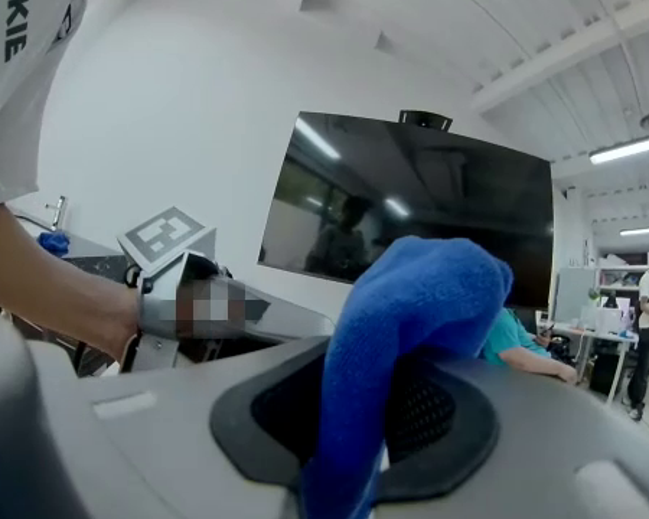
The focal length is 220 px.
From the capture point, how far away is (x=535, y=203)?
2.146 ft

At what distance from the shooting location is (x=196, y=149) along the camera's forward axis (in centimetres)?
111.0

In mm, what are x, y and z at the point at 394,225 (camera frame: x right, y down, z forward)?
(260, -125, 774)

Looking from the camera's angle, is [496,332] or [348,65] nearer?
[496,332]

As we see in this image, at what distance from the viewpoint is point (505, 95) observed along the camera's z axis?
1.159 meters

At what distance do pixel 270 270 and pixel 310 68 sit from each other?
1.398 metres

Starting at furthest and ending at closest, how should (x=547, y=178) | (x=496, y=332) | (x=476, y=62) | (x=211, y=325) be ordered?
(x=476, y=62), (x=496, y=332), (x=547, y=178), (x=211, y=325)

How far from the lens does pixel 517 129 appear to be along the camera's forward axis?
1.624m

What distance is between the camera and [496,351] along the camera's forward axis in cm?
83.9

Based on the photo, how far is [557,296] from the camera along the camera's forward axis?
6.411 ft

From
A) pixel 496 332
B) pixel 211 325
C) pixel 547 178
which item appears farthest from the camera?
pixel 496 332

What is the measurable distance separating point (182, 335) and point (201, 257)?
5.6 cm

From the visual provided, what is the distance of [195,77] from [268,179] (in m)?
0.894

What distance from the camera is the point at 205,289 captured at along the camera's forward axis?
0.496 feet

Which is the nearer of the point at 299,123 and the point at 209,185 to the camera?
the point at 299,123

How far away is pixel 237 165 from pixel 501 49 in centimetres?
221.1

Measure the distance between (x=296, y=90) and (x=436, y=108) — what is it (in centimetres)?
118.8

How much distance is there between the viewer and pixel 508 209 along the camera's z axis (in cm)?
68.4

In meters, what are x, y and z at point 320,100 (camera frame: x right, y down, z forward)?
(-0.056, -1.065, 1.243)

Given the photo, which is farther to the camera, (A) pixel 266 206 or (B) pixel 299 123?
(A) pixel 266 206

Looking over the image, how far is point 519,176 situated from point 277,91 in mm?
1483

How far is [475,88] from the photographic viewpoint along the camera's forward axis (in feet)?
4.588

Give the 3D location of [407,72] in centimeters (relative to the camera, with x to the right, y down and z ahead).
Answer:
(65.6, -157.5, 134.9)
